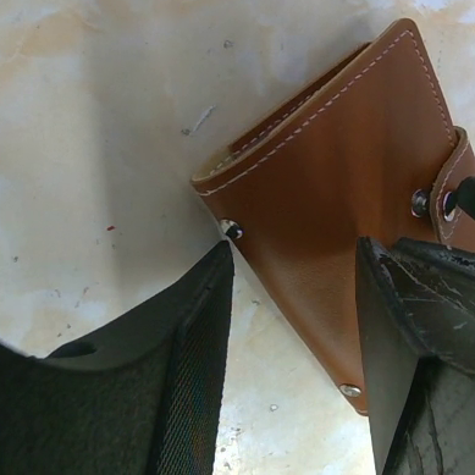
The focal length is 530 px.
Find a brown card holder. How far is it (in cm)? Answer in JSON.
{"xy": [346, 169], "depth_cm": 14.7}
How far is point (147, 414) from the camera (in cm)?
6.0
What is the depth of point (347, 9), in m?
0.16
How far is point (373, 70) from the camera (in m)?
0.14
